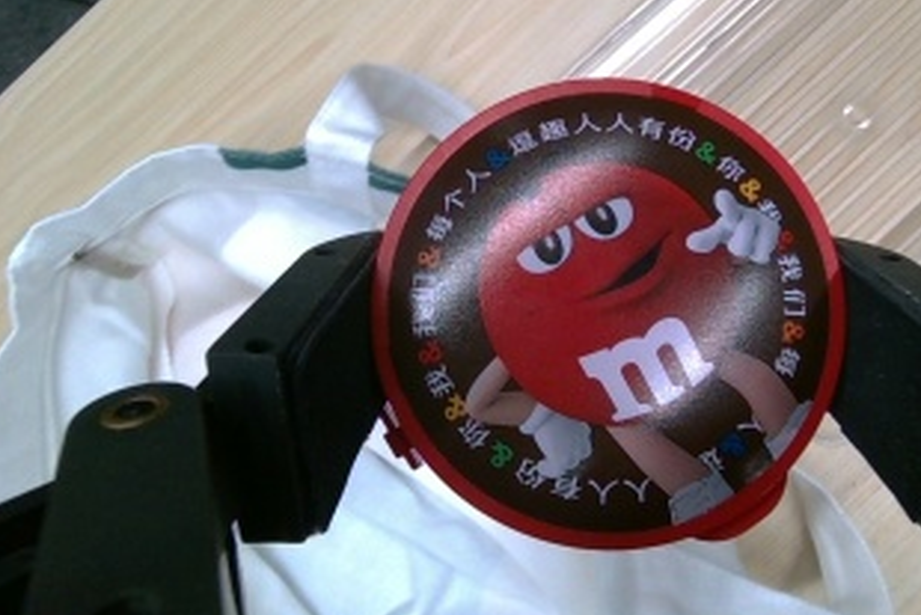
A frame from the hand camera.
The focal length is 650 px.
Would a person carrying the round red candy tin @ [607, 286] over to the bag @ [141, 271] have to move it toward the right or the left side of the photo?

Left

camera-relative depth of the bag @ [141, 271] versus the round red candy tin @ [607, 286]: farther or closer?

Farther

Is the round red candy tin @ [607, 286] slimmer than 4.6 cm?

No

